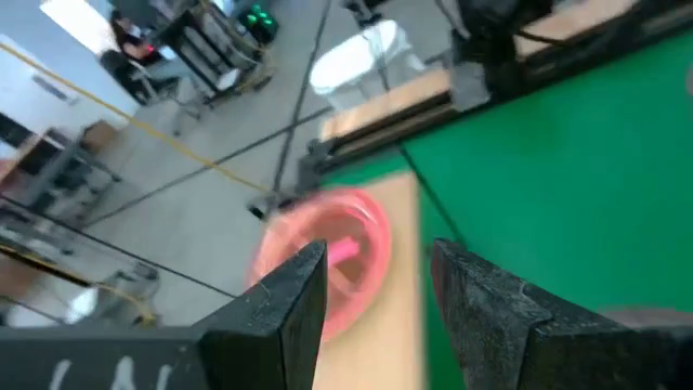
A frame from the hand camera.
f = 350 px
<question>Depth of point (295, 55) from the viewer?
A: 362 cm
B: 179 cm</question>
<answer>A</answer>
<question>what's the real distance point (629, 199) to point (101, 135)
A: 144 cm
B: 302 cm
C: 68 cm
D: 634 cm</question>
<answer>D</answer>
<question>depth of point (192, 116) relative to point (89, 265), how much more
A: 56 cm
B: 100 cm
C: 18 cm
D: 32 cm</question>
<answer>B</answer>
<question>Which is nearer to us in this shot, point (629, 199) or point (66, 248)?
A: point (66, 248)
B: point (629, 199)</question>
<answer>B</answer>
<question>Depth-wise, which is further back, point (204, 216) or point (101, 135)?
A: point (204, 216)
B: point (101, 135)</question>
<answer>B</answer>
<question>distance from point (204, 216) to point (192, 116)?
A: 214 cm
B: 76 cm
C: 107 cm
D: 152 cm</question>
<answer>A</answer>
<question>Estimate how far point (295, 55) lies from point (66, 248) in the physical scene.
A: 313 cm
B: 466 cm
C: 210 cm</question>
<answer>A</answer>
